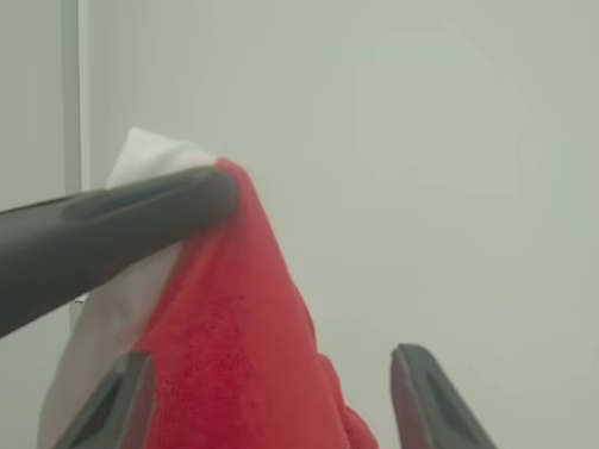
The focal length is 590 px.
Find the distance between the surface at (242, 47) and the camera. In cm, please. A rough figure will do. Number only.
74

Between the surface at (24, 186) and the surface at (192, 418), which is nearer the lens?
surface at (192, 418)

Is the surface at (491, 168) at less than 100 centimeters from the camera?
yep

